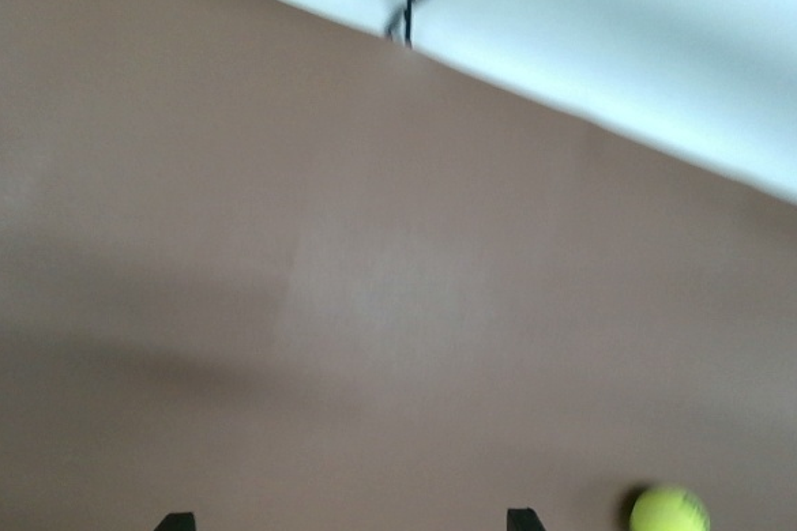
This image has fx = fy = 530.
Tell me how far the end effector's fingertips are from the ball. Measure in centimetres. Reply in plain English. 43.3 cm in a straight line.
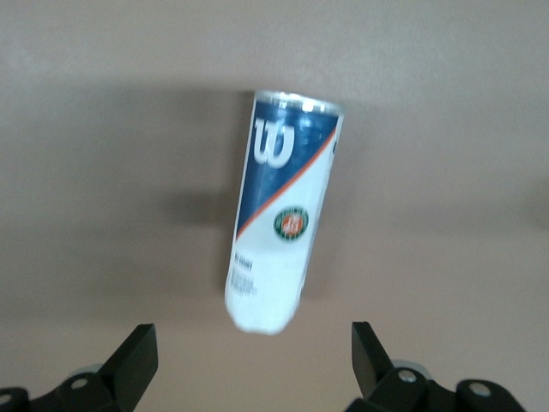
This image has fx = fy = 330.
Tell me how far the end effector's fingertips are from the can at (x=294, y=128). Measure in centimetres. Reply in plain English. 14.0 cm in a straight line.
